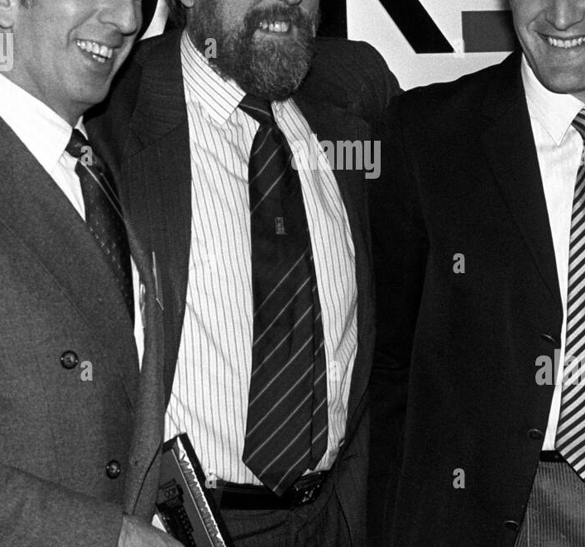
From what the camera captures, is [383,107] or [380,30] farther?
[380,30]

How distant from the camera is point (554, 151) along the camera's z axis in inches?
114

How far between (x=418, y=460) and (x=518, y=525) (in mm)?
281

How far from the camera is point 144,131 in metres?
2.97

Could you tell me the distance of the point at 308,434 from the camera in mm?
2856

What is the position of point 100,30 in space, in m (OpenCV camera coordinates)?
(-0.36, -0.46, 2.54)

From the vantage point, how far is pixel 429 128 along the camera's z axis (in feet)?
9.88

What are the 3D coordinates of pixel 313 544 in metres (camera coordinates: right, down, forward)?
(0.04, 0.57, 2.92)

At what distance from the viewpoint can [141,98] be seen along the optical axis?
120 inches

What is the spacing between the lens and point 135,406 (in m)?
2.46

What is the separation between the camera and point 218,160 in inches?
118

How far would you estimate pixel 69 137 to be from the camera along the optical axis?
254 cm

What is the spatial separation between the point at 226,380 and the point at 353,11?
79.3 inches

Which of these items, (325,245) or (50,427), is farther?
(325,245)

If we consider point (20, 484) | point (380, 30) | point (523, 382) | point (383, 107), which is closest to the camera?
point (20, 484)

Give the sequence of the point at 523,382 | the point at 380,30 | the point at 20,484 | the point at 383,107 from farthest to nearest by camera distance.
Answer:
the point at 380,30 → the point at 383,107 → the point at 523,382 → the point at 20,484

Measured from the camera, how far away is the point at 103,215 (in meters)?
2.53

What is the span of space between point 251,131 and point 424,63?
1.58 m

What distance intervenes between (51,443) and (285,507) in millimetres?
691

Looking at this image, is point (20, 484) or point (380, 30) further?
point (380, 30)

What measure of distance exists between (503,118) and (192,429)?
0.94m

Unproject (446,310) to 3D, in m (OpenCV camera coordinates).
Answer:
(0.33, 0.08, 2.88)

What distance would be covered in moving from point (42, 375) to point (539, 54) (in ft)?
4.14
